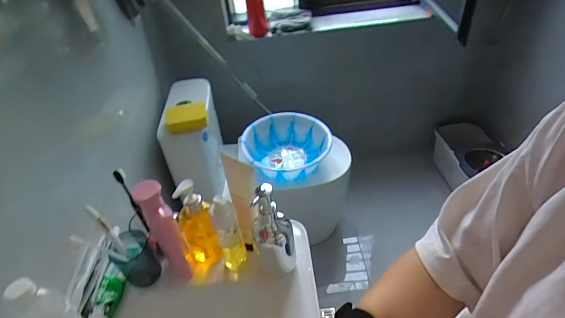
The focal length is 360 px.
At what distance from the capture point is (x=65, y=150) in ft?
3.12

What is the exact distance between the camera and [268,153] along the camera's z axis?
144.0 cm

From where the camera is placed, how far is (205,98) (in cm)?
138.7

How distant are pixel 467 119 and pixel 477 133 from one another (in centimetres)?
7.8

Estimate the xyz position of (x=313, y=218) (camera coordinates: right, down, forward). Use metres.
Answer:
(0.127, 0.244, 1.492)

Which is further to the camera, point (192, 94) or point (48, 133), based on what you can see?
point (192, 94)

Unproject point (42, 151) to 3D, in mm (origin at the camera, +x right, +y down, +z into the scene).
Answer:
(-620, -20, 934)

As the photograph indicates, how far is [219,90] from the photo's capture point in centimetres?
135.3

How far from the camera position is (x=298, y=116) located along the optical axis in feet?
4.65

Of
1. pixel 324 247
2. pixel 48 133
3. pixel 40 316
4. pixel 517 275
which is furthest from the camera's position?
pixel 324 247

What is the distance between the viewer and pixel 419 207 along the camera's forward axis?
172.6 cm

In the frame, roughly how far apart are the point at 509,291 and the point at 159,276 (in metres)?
0.61

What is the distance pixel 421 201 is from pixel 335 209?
46.4 cm

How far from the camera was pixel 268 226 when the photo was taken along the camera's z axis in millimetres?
592

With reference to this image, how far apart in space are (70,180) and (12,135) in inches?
7.08

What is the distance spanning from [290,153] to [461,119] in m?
0.80

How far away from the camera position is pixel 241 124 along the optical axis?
1544mm

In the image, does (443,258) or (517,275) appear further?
(443,258)

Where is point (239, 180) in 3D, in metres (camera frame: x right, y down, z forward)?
(-0.075, 0.038, 0.624)

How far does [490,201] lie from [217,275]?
0.54 m

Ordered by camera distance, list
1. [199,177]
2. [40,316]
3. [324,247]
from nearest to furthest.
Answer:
[40,316]
[199,177]
[324,247]

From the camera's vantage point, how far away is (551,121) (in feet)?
0.86

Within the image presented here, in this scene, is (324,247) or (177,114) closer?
(177,114)
